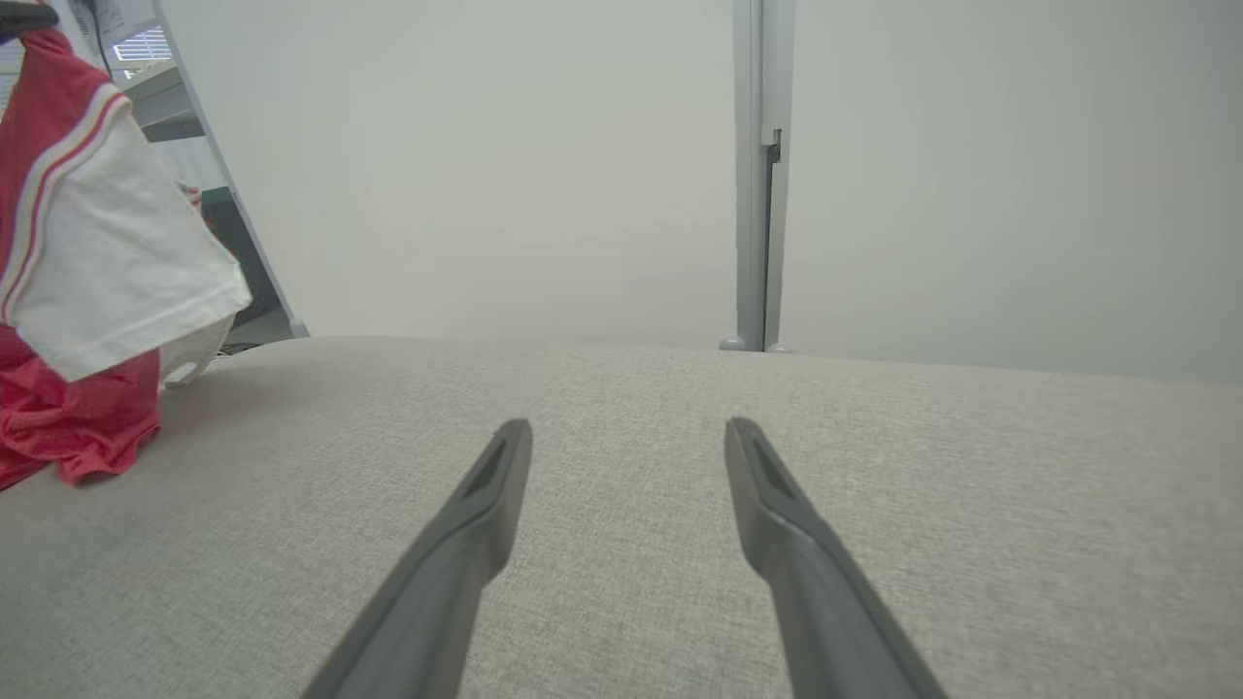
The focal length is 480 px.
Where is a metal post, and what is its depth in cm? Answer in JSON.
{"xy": [755, 174], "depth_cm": 58.6}
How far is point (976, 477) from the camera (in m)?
0.214
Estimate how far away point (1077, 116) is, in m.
0.427
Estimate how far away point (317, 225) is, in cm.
86.4
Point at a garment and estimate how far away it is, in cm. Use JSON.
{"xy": [98, 242], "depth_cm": 26.3}
